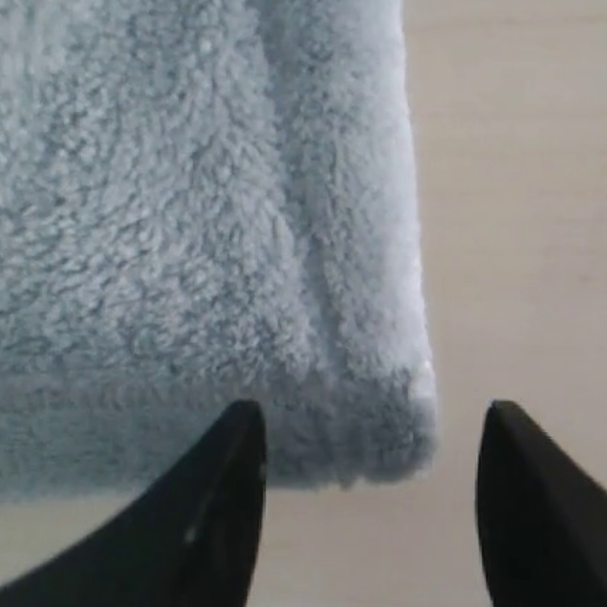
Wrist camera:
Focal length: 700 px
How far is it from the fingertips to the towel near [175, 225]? 5.2 centimeters
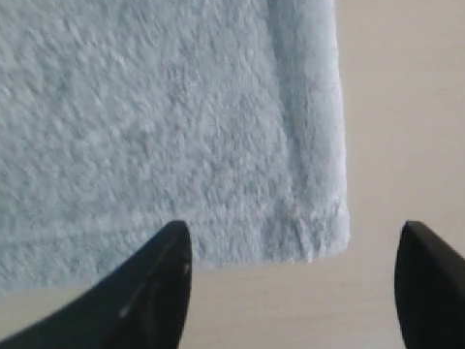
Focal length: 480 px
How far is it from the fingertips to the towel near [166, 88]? 8.1 centimeters
